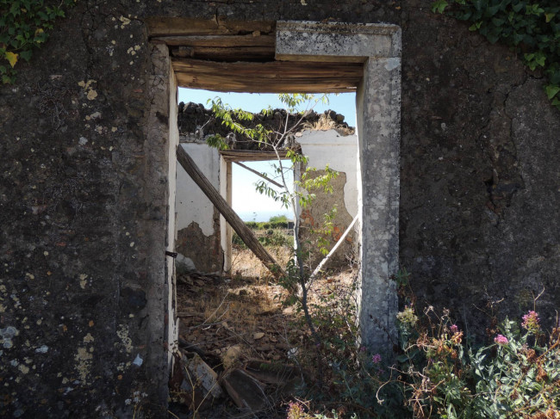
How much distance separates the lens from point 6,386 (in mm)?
2510

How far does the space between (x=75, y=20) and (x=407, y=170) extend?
247 cm

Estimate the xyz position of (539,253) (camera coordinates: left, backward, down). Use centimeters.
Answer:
(-183, -286, 31)

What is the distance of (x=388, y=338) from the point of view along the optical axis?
2842mm

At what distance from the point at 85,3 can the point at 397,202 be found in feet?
8.22

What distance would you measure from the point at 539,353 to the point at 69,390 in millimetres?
3010

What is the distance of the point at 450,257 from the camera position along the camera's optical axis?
286 cm

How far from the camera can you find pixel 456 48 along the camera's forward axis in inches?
114

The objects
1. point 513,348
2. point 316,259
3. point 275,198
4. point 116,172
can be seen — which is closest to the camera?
point 513,348

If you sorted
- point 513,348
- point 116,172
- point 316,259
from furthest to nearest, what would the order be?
point 316,259, point 116,172, point 513,348

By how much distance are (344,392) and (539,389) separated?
98 cm

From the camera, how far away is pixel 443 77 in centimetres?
288

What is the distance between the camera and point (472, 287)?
2848 millimetres

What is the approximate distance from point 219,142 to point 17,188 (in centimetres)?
204

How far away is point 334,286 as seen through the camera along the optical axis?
3.37 m

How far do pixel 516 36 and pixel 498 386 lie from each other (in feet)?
7.45

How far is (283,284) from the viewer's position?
315 centimetres

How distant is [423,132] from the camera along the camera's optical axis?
114 inches

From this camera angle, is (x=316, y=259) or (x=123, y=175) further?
(x=316, y=259)

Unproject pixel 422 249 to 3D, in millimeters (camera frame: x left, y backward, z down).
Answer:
(-1009, -2865, 280)

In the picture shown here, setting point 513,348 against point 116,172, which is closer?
point 513,348

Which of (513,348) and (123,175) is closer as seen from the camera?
(513,348)

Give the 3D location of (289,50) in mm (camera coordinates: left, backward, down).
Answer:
(-62, -2789, -1098)
